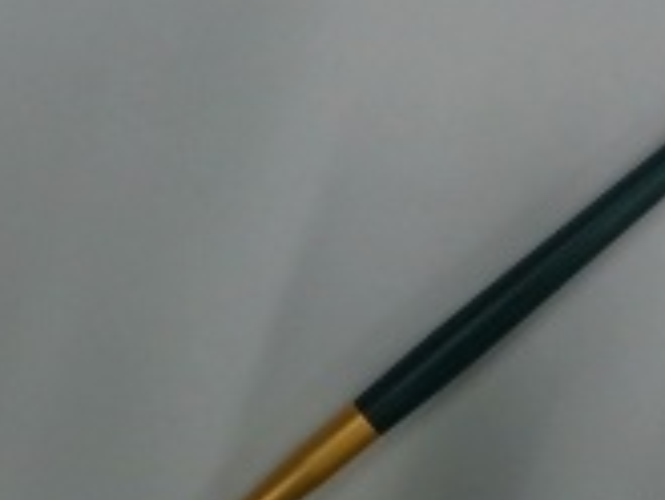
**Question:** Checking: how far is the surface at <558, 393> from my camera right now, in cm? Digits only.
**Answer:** 14.7

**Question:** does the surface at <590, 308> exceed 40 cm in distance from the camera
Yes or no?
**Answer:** no

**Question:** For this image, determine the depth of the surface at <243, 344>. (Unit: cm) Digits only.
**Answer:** 15.0

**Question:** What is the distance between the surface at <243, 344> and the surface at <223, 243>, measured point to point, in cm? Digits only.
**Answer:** 1.8

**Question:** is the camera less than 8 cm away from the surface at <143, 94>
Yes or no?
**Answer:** no

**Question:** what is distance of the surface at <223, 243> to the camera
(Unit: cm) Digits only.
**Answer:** 15.1

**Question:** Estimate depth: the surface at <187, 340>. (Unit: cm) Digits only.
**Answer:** 15.0

